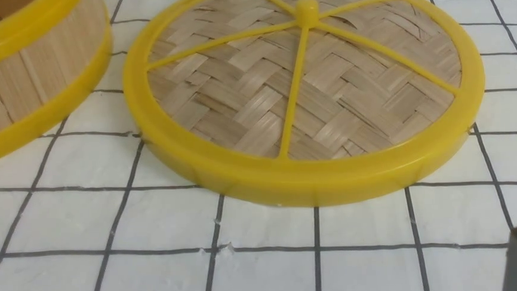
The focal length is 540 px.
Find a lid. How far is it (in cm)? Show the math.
Location: (335, 30)
Edge pixels: (144, 80), (478, 55)
Apparent size = sqrt((478 - 144)**2 + (80 - 55)**2) = 335 px
True size ~ 20.5 cm
Distance from the camera = focal length * true size / apparent size = 540 * 20.5 / 335 = 33.0 cm
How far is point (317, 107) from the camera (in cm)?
28.9
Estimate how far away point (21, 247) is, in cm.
25.2
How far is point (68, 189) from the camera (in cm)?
27.9
